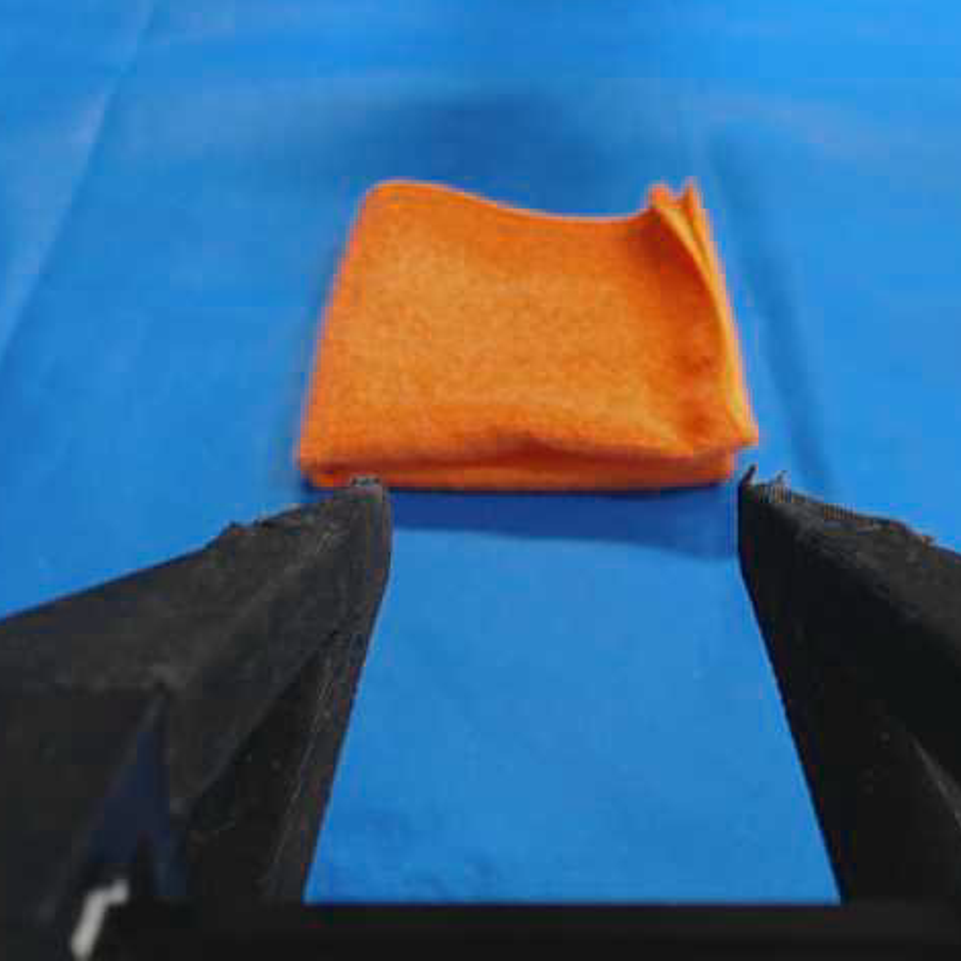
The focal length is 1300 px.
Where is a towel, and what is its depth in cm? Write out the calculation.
Position in the image: (510, 348)
Endpoints: (321, 333), (736, 339)
Span in pixels = sqrt((736 - 321)^2 + (339 - 333)^2) = 415 px
Physical span ≈ 14.5 cm
Depth = focal length * physical span / span in pixels = 1300 * 14.5 / 415 = 45.4 cm
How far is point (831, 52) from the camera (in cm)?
65.0
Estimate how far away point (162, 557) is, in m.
0.40
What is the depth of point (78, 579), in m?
0.39
